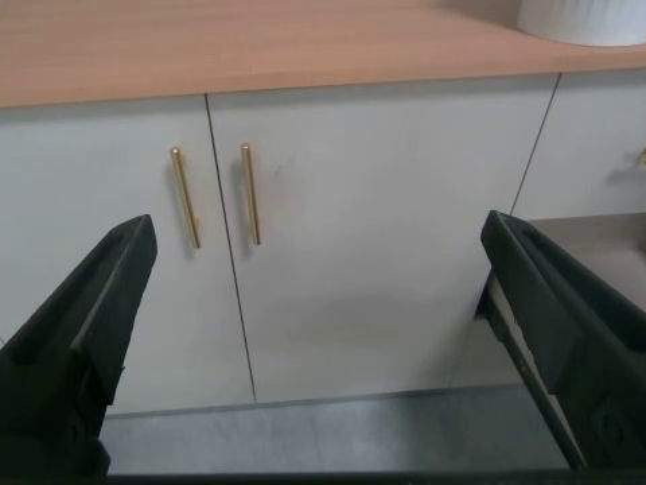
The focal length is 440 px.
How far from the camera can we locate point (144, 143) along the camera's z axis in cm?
45.6

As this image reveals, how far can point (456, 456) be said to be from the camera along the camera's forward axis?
919 millimetres

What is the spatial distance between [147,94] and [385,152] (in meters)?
0.270

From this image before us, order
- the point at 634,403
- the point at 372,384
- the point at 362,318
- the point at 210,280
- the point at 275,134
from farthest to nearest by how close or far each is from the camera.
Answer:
the point at 372,384
the point at 362,318
the point at 210,280
the point at 275,134
the point at 634,403

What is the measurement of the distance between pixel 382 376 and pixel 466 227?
1.205ft

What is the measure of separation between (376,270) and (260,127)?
0.288 metres

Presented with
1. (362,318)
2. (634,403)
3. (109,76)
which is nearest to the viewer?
(634,403)

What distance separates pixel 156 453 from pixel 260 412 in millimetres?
228

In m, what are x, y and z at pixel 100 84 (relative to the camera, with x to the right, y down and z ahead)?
(-0.210, -0.149, 0.400)

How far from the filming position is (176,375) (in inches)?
29.12

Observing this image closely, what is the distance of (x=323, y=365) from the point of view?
80.0cm

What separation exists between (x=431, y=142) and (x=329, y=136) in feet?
0.410

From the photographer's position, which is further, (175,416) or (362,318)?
(175,416)

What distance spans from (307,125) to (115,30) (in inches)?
11.32

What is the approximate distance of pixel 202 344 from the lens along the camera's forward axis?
69.8 cm

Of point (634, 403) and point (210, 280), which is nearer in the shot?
point (634, 403)

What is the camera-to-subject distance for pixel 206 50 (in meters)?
0.463

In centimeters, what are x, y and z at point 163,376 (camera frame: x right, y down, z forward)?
(-27.5, 23.0, 73.5)

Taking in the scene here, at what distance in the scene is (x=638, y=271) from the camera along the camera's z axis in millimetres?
807

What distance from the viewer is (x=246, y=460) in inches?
34.89

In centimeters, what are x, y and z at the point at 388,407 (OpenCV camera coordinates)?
(14.2, 36.5, 98.3)

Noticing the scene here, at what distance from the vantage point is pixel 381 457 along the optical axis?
35.75 inches

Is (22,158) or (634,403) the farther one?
(22,158)
